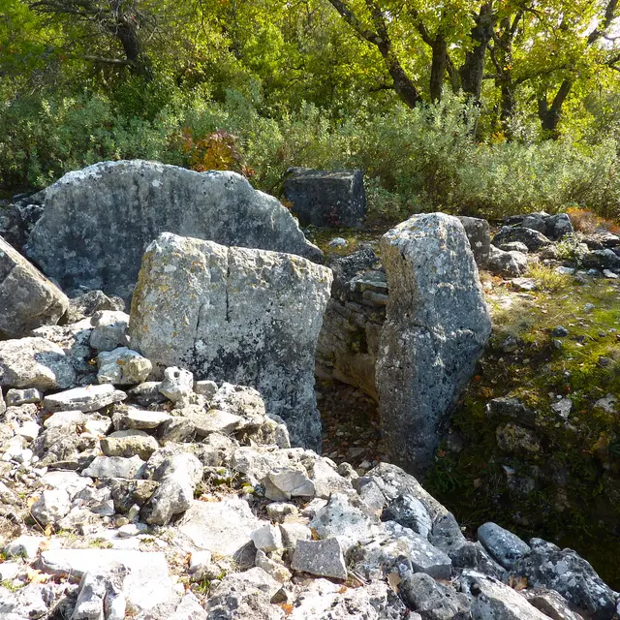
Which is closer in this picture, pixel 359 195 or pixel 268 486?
pixel 268 486

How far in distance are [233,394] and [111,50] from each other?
33.6ft

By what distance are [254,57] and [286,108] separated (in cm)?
235

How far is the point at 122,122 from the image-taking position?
9164mm

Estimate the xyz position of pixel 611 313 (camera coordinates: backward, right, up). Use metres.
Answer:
(-5.68, 3.10, -0.03)

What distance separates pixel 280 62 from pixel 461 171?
7.75m

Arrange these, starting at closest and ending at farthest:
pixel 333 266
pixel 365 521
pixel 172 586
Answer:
1. pixel 172 586
2. pixel 365 521
3. pixel 333 266

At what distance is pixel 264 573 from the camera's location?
2225mm

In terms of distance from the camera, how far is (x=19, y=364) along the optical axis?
3.59 m

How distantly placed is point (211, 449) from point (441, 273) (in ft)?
9.14

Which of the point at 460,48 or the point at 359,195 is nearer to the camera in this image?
the point at 359,195

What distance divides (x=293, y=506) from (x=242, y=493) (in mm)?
287

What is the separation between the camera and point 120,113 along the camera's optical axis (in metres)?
10.0

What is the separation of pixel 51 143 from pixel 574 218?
798 centimetres

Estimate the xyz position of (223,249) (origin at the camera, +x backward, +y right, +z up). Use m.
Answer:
(-4.44, -0.70, 0.49)

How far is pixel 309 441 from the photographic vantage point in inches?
197

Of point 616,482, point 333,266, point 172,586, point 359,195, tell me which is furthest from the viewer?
point 359,195

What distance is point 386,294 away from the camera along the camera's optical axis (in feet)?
19.9

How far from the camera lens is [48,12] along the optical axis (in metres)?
10.6

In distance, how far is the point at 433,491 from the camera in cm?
502

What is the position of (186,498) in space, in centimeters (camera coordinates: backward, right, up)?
(-266, -59, -90)

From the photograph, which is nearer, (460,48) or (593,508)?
(593,508)

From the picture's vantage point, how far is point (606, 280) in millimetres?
6484
